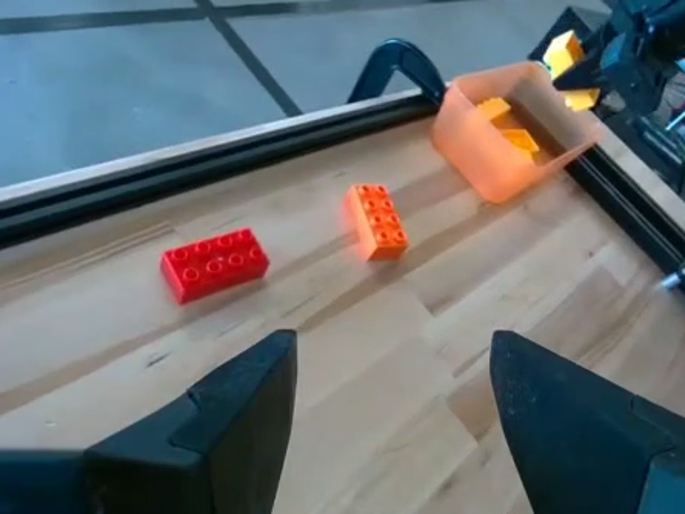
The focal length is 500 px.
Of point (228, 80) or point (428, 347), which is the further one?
point (228, 80)

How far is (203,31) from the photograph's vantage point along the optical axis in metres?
1.912

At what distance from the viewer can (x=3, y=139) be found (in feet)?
4.366

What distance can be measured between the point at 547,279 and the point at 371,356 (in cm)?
22.2

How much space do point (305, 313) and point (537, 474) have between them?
0.904 feet

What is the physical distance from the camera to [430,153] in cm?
52.0

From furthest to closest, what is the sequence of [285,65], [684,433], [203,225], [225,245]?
[285,65] > [203,225] > [225,245] > [684,433]

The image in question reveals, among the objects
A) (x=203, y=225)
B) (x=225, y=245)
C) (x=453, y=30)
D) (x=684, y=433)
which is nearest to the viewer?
(x=684, y=433)

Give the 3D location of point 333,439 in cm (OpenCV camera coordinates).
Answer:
(-0.6, 11.4, 30.8)

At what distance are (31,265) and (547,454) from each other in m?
0.311

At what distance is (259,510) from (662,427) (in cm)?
6.1

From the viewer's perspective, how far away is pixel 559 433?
0.252ft

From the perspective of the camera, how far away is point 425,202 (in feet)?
1.550

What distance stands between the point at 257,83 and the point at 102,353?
5.669 feet

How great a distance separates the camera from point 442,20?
2.774 meters

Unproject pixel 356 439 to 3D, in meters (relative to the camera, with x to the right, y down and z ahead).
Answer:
(0.009, 0.116, 0.313)

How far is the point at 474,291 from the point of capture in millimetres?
429

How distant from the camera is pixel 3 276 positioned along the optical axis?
29.0 cm

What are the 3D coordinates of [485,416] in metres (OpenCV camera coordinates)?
(0.105, 0.117, 0.360)

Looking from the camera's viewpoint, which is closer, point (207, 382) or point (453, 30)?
point (207, 382)

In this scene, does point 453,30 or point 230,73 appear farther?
point 453,30

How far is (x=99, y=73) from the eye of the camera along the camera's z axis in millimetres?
1591

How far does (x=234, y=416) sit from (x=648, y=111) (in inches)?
19.01
